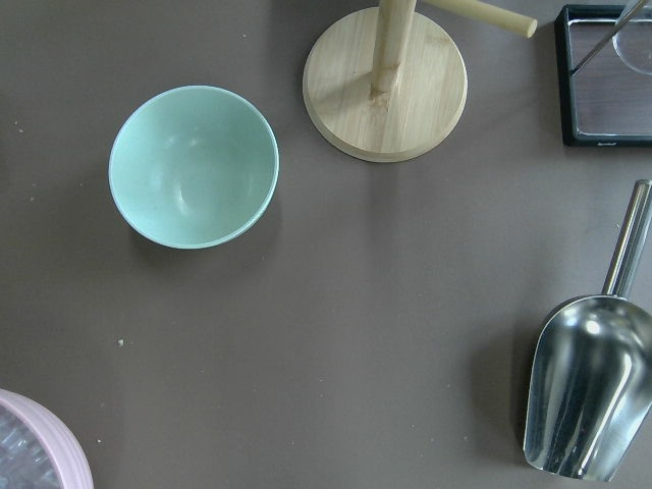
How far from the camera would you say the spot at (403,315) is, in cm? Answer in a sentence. The z-distance from the camera to the spot at (403,315) is 40.3 cm.
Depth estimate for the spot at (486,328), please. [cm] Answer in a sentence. Along the camera's viewing axis, the spot at (486,328) is 39.9 cm out.
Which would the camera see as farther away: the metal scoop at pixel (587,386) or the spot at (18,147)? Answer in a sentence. Of the two, the metal scoop at pixel (587,386) and the spot at (18,147), the farther is the spot at (18,147).
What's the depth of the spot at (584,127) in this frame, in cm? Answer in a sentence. In this image, the depth of the spot at (584,127) is roughly 42.3 cm.
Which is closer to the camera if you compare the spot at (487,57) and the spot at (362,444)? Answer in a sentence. Of the spot at (487,57) and the spot at (362,444), the shallower in depth is the spot at (362,444).
